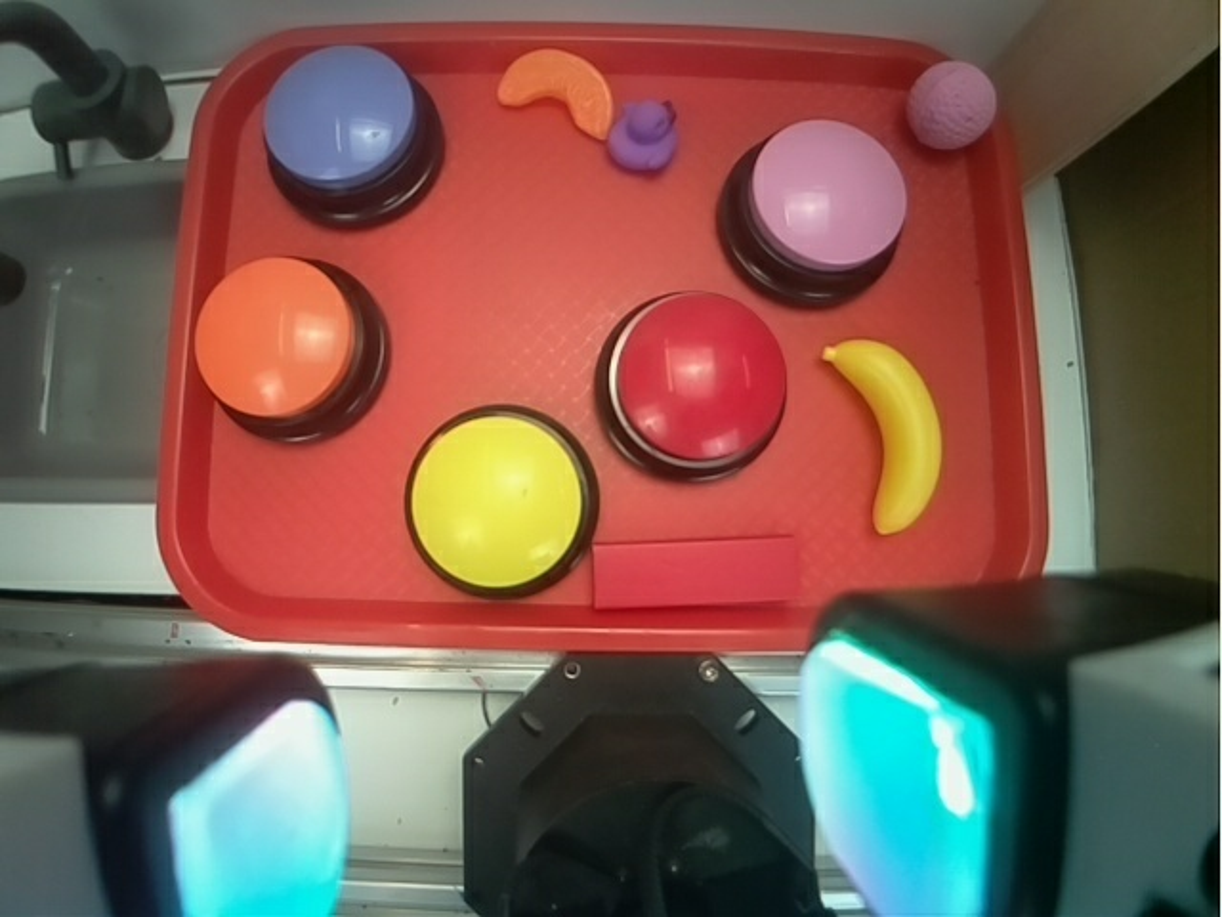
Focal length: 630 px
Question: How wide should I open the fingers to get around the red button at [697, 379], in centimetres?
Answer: 7.9

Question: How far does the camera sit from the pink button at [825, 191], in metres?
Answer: 0.270

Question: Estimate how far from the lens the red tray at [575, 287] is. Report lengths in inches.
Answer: 11.8

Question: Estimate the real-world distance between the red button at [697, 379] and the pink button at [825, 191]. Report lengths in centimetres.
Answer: 10.2

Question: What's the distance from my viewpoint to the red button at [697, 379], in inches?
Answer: 10.5

